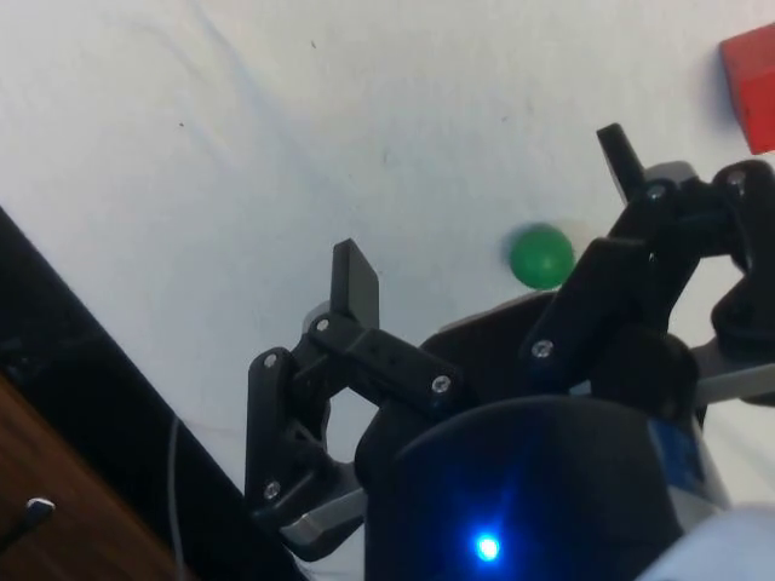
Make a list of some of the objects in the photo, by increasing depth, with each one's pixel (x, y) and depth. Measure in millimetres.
green ball: [541, 257]; 486 mm
wooden drawer: [91, 534]; 947 mm

